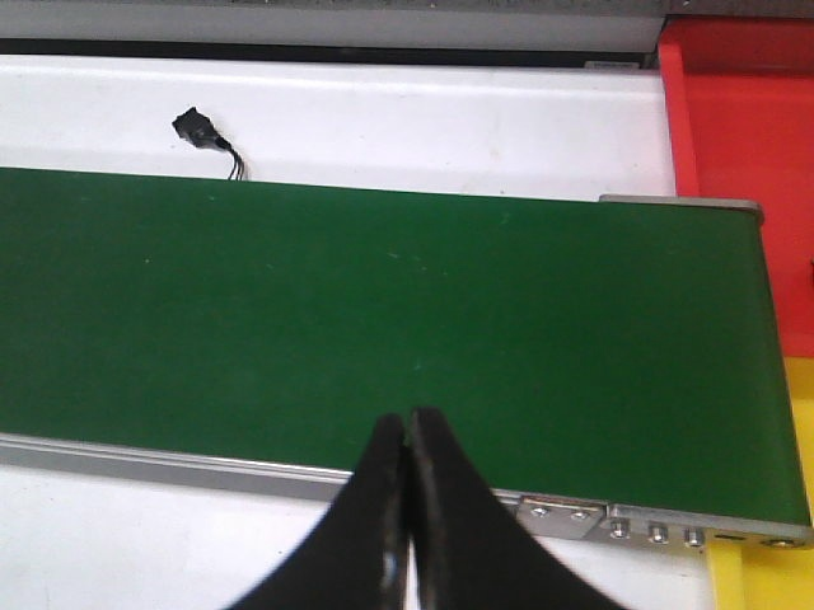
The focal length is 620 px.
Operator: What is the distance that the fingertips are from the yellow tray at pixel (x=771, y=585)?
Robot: 25.8 cm
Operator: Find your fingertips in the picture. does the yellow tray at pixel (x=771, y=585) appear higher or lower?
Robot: lower
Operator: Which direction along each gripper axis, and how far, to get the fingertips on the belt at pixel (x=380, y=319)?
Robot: left by 1.5 cm, down by 4.4 cm, forward by 17.0 cm
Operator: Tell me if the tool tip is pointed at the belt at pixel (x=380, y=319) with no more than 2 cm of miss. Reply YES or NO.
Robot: NO
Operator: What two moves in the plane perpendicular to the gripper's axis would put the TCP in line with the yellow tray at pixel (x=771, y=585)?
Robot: right by 16.4 cm, down by 15.6 cm
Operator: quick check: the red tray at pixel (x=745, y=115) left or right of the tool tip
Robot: right
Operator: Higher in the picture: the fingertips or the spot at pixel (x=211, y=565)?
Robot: the fingertips
